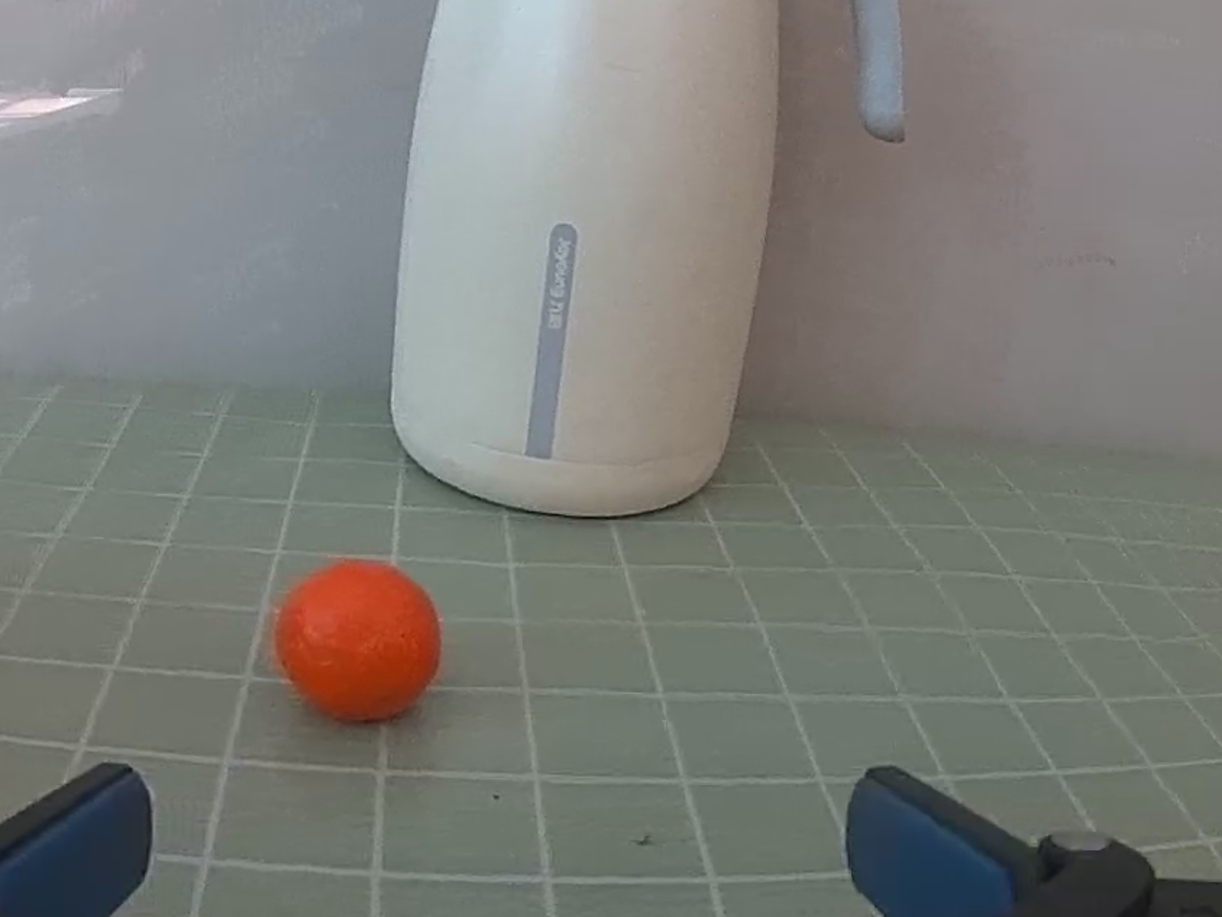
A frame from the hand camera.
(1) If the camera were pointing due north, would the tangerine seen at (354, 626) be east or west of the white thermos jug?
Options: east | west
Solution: west
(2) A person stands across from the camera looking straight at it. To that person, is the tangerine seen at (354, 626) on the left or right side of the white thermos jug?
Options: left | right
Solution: right
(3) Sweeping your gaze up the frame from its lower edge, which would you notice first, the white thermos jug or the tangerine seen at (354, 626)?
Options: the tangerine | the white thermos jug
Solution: the tangerine
